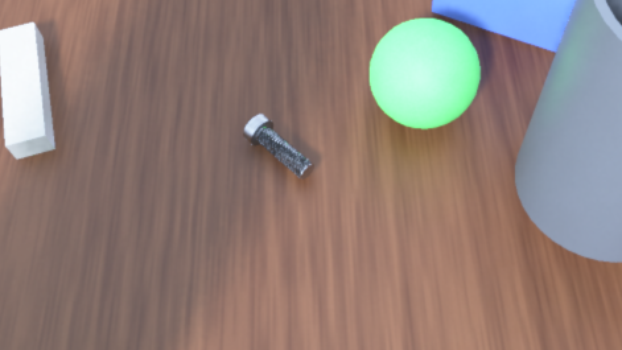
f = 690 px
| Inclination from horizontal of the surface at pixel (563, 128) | 90° |
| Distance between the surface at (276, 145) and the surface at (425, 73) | 2.6in |
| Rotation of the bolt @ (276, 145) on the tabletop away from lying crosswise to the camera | 45° |
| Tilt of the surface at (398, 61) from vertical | 52° |
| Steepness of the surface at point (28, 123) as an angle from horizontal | 0° |
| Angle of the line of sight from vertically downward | 29° |
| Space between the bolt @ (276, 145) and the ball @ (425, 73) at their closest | 1.4in |
